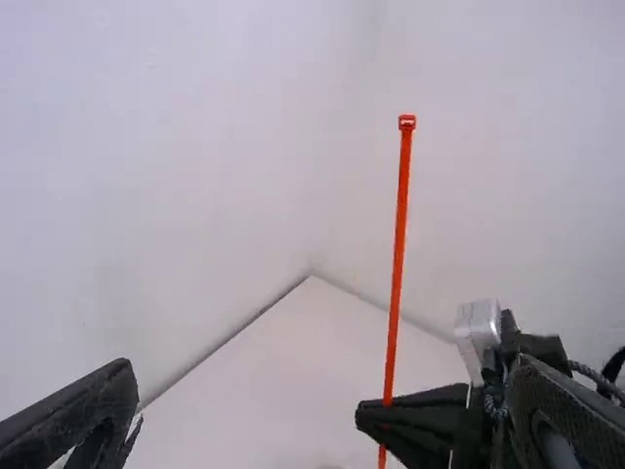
Input: Would you say pixel (x=504, y=437) sits under 0.4 metres away from the camera?
a. No b. Yes
Output: b
Input: Is it the case that pixel (x=429, y=91) is closer to the camera than pixel (x=421, y=405)?
a. Yes b. No
Output: b
Input: Pixel (x=421, y=405) from pixel (x=429, y=91), distance?
a. 0.761 metres b. 0.413 metres
Output: a
Input: Say how far pixel (x=504, y=437) is from pixel (x=299, y=187).
a. 0.413 metres b. 0.657 metres c. 0.163 metres d. 0.260 metres
Output: b
Input: how far is pixel (x=198, y=236) from pixel (x=74, y=212) in real life
a. 0.434 metres b. 0.920 metres c. 0.097 metres d. 0.205 metres
Output: d
